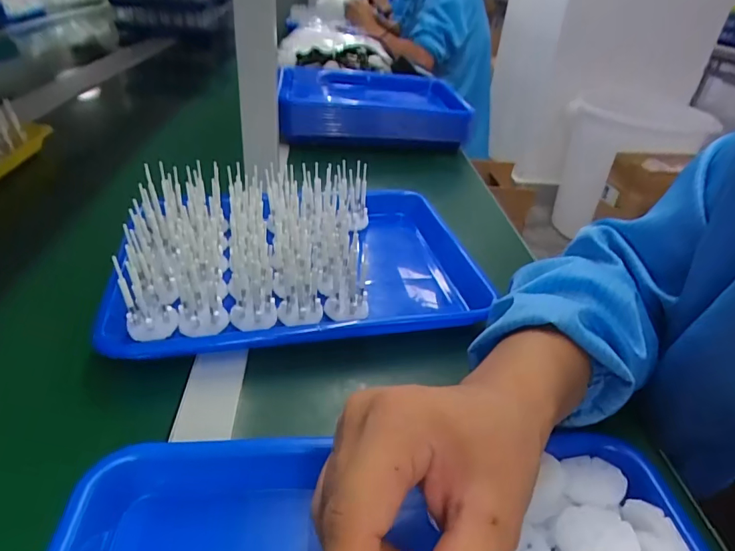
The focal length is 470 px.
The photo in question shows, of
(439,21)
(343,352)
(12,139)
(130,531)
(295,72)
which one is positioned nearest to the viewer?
(130,531)

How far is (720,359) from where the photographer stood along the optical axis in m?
0.276

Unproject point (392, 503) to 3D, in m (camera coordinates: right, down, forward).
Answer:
(0.009, 0.079, 0.162)

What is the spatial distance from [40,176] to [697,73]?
99.57 inches

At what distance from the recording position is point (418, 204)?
0.577 metres

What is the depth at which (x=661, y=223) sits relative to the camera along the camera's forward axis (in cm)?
32.2

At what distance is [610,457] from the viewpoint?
0.285 meters

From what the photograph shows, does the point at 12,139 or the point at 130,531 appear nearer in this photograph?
the point at 130,531

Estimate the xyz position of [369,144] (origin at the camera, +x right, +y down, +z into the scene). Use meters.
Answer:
(0.003, -0.217, 0.771)

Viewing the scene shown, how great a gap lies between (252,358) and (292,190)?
218 millimetres

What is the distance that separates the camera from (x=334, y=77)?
88.6cm

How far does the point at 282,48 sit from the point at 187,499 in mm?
987

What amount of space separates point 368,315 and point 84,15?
178.7 centimetres

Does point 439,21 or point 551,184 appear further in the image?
point 551,184

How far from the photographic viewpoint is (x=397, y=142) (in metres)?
0.779

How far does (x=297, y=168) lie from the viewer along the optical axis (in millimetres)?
820

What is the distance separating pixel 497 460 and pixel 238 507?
158 mm

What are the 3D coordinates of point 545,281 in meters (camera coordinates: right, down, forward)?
(0.128, 0.004, 0.336)

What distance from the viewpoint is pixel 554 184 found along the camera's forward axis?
2189 millimetres

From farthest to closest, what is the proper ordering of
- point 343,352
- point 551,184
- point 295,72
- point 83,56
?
point 551,184 > point 83,56 > point 295,72 > point 343,352

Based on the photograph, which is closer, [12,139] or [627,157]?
[12,139]

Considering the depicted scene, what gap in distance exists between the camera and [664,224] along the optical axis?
1.048ft

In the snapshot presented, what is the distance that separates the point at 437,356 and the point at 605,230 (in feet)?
0.543
